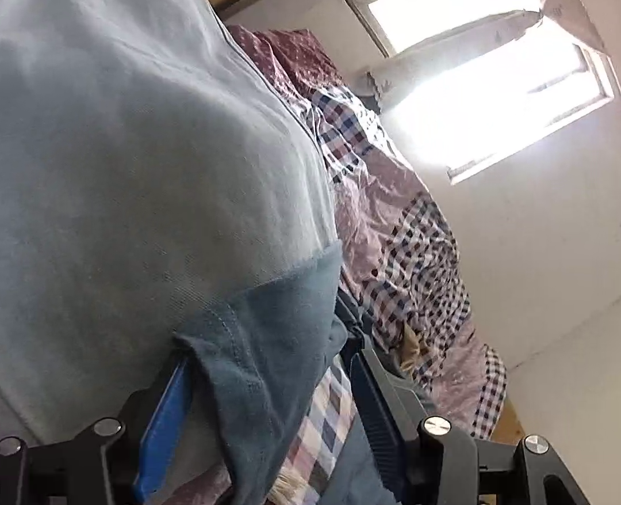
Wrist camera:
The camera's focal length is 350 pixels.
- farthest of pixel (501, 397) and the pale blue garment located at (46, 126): Pixel (501, 397)
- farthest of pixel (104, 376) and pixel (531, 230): Pixel (531, 230)
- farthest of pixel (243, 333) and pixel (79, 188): Pixel (243, 333)
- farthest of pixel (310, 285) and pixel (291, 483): Pixel (291, 483)
